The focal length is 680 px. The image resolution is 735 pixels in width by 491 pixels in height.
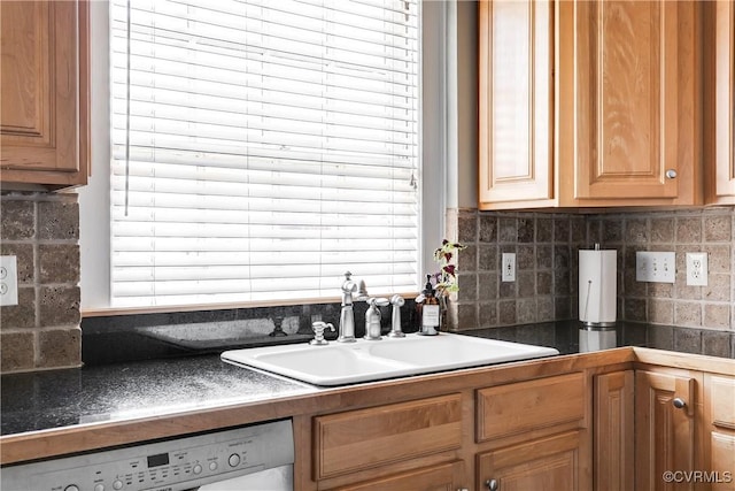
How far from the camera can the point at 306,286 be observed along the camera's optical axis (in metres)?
2.16

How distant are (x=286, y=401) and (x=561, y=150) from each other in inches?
51.0

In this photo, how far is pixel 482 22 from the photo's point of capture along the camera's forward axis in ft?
7.99

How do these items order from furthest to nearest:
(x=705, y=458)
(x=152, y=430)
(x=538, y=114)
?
1. (x=538, y=114)
2. (x=705, y=458)
3. (x=152, y=430)

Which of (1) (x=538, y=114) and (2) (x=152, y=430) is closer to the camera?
(2) (x=152, y=430)

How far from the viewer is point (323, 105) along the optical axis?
220 centimetres

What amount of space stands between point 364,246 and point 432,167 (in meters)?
0.41

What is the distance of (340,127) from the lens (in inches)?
88.7

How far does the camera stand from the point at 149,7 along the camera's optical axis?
1882 mm

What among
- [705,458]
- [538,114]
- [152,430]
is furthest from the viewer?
[538,114]

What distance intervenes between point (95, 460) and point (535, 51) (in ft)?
5.90

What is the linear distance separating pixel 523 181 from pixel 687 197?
52 cm

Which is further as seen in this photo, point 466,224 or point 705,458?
point 466,224

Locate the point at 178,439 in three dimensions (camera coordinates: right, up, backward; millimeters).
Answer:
(-351, -361, -1267)

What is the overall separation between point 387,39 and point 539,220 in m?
0.91

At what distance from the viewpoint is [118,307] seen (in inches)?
71.9

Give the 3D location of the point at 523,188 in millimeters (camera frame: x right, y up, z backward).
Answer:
(524, 193, -2293)

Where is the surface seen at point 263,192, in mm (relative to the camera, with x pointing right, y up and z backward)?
(-318, 161, -2080)

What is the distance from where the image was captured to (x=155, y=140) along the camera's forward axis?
190 centimetres

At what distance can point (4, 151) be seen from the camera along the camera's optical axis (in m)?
1.32

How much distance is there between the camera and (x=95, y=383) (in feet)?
5.02

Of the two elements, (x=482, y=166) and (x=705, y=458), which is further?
(x=482, y=166)

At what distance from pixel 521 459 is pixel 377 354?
524 mm
